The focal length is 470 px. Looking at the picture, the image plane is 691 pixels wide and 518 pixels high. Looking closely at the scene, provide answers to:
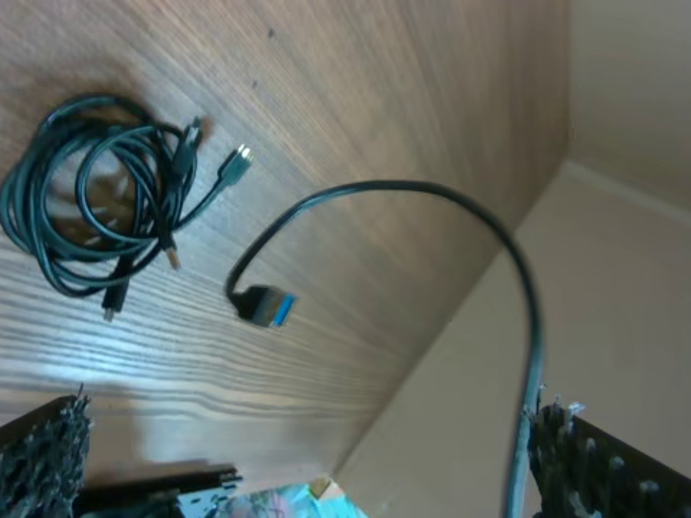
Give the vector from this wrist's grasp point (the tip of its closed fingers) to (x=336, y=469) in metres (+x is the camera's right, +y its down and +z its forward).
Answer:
(-0.012, 0.381, 0.821)

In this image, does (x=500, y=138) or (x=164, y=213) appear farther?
(x=500, y=138)

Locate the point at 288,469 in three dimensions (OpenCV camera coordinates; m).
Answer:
(-0.092, 0.338, 0.741)

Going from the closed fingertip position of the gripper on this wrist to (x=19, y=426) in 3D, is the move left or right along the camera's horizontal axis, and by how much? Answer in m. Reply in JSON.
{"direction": "left", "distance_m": 0.046}

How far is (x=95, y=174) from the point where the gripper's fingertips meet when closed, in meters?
0.240

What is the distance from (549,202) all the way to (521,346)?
28.8cm

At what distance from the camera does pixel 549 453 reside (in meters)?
0.092

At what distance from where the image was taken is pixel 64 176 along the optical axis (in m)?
0.256

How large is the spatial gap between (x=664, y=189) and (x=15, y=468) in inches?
38.67

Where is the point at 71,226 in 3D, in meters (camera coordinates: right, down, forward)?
(-0.168, -0.020, 0.274)

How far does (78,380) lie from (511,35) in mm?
561

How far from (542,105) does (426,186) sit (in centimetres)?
27.0

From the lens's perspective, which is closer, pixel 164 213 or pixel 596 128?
pixel 164 213

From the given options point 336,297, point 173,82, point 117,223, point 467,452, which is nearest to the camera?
point 173,82

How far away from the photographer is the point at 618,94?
70.0 centimetres

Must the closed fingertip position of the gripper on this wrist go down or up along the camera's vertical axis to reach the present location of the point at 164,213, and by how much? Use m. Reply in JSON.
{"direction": "up", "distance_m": 0.063}

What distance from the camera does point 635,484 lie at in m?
0.069

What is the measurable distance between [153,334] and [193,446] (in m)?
0.199

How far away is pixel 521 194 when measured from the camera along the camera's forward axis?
857 millimetres

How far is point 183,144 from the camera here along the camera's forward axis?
0.259 meters

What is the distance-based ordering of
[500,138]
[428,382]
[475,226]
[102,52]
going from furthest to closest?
[428,382] > [475,226] > [500,138] > [102,52]

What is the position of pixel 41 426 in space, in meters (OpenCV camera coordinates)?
(-0.052, 0.029, 0.076)

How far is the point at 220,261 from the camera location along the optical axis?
385mm

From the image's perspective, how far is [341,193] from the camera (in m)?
0.461

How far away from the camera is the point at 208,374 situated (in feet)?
1.486

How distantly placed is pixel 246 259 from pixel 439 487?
2.213 feet
